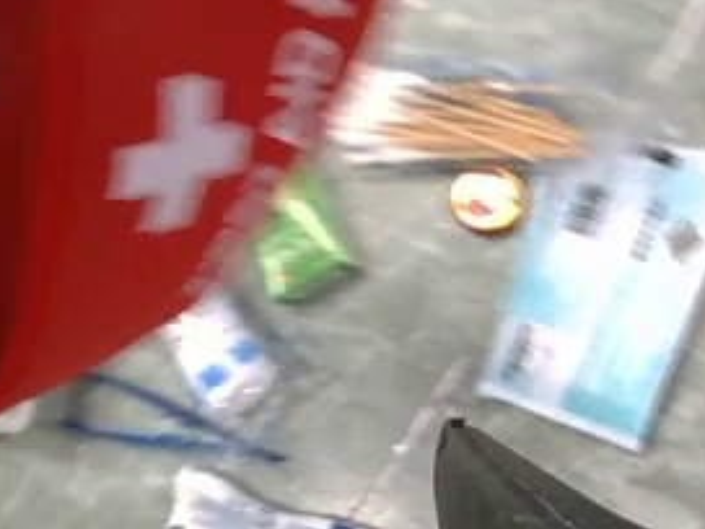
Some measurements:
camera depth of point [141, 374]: 0.444m
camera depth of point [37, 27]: 0.199m
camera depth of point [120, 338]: 0.238m
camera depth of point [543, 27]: 0.406m
